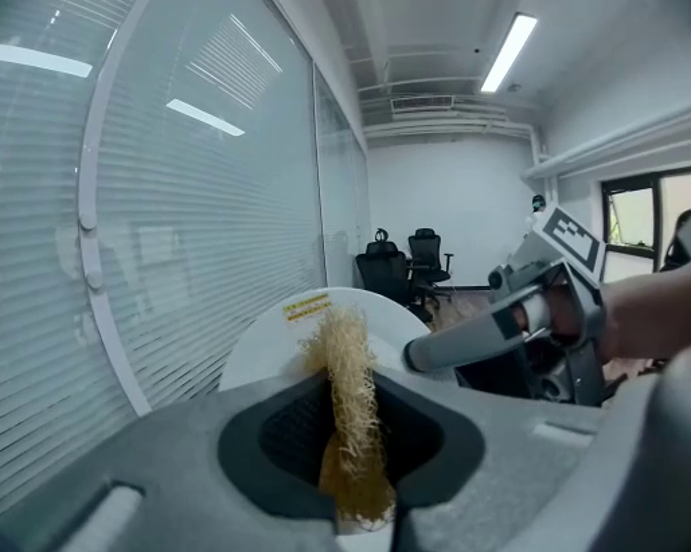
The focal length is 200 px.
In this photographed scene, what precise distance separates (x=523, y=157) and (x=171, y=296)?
457.1cm

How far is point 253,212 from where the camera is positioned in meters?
0.639

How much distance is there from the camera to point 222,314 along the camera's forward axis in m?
0.518

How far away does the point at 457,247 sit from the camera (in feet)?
10.070

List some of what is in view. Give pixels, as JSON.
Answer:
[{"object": "white plate", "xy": [270, 339]}, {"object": "straw-coloured scrubber", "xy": [348, 383]}]

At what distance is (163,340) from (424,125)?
354.3 centimetres

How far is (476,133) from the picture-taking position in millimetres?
2661

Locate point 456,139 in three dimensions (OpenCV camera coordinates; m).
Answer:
(1.870, -2.306, 2.776)

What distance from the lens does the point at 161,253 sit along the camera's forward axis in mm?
348

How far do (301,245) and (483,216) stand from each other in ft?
10.581

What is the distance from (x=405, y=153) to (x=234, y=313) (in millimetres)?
3534

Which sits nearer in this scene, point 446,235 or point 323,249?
point 323,249

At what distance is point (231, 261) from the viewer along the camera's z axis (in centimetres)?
55.6

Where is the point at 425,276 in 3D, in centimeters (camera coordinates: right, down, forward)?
(113.0, 0.2, 276.5)

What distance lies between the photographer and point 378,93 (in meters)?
2.343

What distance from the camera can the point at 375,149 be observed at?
3.110 m

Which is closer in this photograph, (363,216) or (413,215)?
(363,216)

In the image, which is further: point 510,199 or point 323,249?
point 510,199
